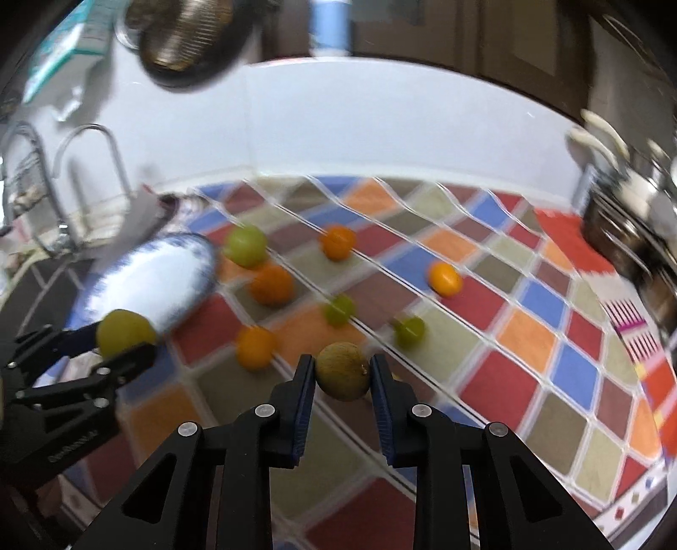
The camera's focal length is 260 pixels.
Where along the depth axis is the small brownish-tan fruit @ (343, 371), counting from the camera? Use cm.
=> 10.5
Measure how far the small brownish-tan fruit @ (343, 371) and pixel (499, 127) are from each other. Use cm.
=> 49.6
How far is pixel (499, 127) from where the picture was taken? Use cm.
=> 33.9
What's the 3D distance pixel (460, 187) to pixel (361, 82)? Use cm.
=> 24.7
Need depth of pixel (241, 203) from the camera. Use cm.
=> 41.3
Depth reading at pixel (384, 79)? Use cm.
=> 30.2
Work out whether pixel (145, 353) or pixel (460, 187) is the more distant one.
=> pixel (460, 187)
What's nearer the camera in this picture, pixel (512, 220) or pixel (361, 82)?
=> pixel (361, 82)
